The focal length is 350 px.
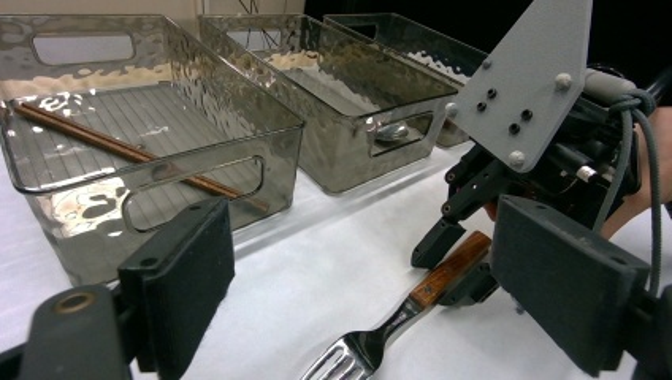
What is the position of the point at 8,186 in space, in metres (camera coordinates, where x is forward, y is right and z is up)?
(0.242, -0.231, 0.003)

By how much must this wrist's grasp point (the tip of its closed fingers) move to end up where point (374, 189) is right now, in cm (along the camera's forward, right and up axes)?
(20.2, 2.6, 0.8)

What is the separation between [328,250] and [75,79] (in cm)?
31.9

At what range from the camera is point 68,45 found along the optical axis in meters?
0.33

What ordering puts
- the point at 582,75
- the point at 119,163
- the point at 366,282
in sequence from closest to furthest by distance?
1. the point at 582,75
2. the point at 366,282
3. the point at 119,163

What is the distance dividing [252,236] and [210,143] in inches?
4.89

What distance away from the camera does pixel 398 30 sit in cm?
57.2

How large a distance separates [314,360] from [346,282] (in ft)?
0.18

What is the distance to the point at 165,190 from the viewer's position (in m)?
0.26

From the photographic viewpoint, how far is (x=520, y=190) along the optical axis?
0.20 meters

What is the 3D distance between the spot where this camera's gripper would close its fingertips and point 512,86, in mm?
96

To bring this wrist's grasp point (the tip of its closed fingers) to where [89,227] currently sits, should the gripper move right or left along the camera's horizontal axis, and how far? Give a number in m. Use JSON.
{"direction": "left", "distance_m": 0.132}

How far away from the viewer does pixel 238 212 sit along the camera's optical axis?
0.774ft

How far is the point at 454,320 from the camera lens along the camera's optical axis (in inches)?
8.68

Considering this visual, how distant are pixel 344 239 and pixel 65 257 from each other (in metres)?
0.17

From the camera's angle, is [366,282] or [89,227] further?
[366,282]

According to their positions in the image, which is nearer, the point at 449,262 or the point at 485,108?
the point at 485,108

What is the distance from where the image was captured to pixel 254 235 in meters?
0.25

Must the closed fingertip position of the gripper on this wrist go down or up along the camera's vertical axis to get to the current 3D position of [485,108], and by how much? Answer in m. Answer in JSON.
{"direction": "up", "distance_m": 0.046}

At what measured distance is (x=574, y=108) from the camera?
146mm

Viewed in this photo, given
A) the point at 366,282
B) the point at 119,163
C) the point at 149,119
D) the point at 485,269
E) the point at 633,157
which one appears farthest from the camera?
the point at 149,119

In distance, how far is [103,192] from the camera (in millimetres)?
164

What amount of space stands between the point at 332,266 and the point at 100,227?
137mm

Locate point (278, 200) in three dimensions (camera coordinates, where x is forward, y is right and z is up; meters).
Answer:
(0.258, -0.043, -0.008)

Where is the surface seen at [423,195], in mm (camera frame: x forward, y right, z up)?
(322, 82, -5)

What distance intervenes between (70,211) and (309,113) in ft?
0.56
